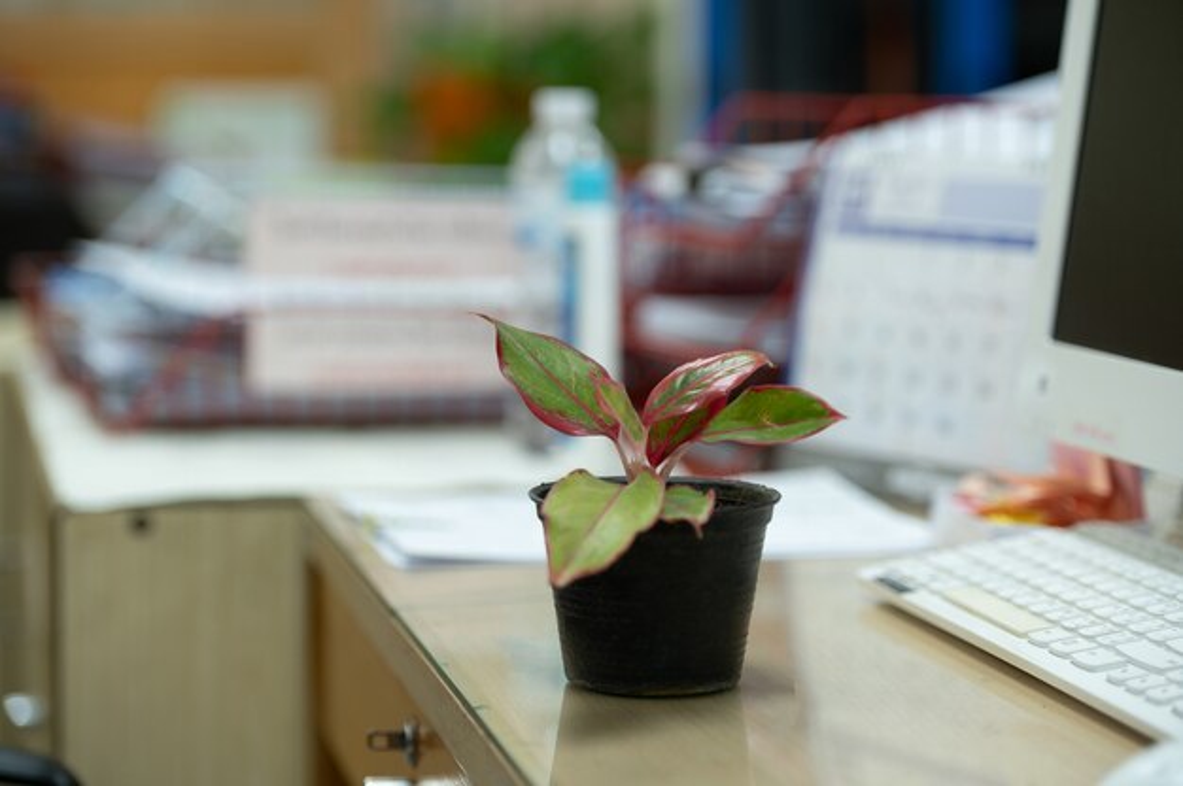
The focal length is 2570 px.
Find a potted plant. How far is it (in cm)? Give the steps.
Position in the image: (647, 520)
Edge pixels: (651, 392), (666, 694)
Apparent size = √((666 - 651)² + (694 - 392)²) = 302 px
Physical size ≈ 11.6 cm
Depth = focal length · physical size / apparent size = 2570 · 11.6 / 302 = 98.7 cm
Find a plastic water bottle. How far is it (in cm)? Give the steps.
Position in the image: (567, 235)
Edge pixels: (552, 443), (564, 87)
Apparent size = √((564 - 552)² + (443 - 87)²) = 356 px
Physical size ≈ 21.7 cm
Depth = focal length · physical size / apparent size = 2570 · 21.7 / 356 = 156.7 cm
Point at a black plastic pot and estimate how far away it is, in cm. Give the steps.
Position in the image: (669, 601)
Edge pixels: (581, 686), (779, 497)
Apparent size = √((779 - 581)² + (686 - 497)²) = 274 px
Physical size ≈ 10.4 cm
Depth = focal length · physical size / apparent size = 2570 · 10.4 / 274 = 97.5 cm
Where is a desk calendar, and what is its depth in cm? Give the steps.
Position in the image: (928, 290)
Edge pixels: (913, 460), (947, 108)
Apparent size = √((947 - 913)² + (460 - 108)²) = 354 px
Physical size ≈ 19.7 cm
Depth = focal length · physical size / apparent size = 2570 · 19.7 / 354 = 143.0 cm
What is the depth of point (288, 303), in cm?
161.6
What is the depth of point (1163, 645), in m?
0.985
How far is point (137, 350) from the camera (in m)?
1.658
